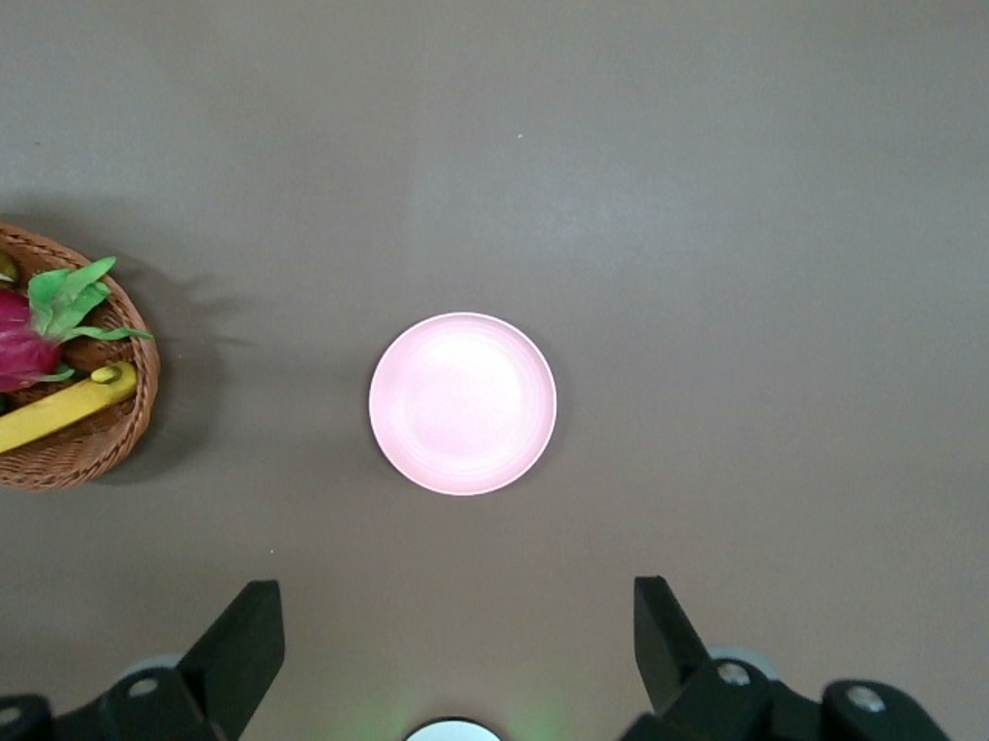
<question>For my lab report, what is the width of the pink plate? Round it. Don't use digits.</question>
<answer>eight inches</answer>
